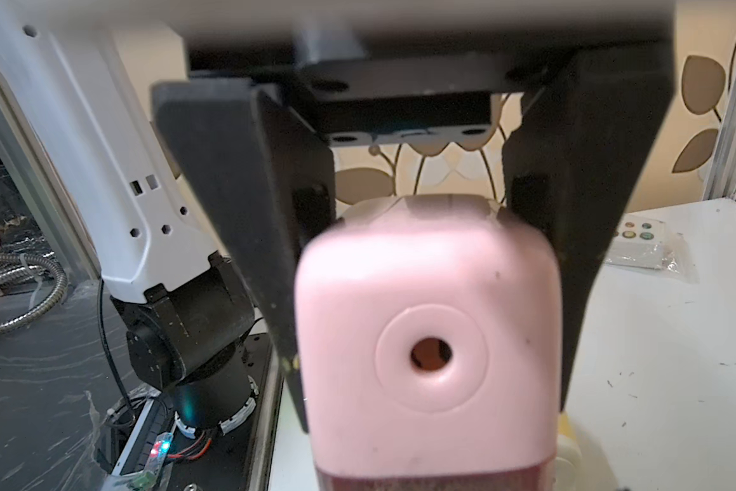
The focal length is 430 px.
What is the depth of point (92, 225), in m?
0.287
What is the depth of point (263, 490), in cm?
34.7
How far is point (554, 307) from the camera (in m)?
0.084
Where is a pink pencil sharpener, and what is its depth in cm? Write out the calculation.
Pixel: (428, 290)
Edges: (305, 392), (559, 383)
Apparent size = sqrt((559 - 305)**2 + (392 - 383)**2) = 254 px
Real size ~ 5.1 cm
Distance from the camera = focal length * real size / apparent size = 430 * 5.1 / 254 = 8.6 cm
